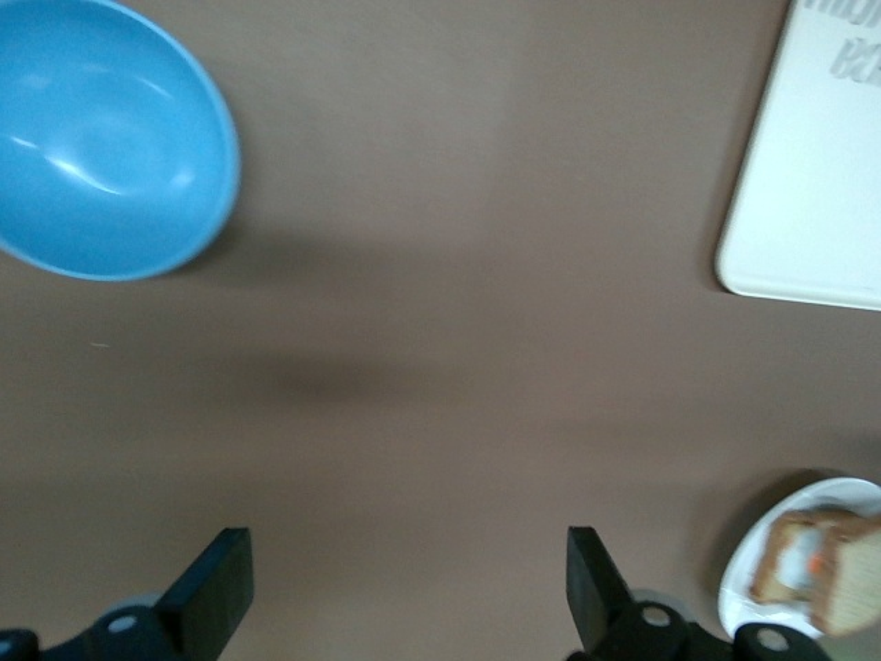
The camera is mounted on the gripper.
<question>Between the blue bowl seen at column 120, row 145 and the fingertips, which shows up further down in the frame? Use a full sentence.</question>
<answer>The fingertips are further down in the frame.</answer>
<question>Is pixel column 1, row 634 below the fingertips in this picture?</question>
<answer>Yes.</answer>
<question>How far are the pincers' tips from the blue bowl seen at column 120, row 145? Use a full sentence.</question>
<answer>Right now, the blue bowl is 10.8in from the gripper tips.</answer>
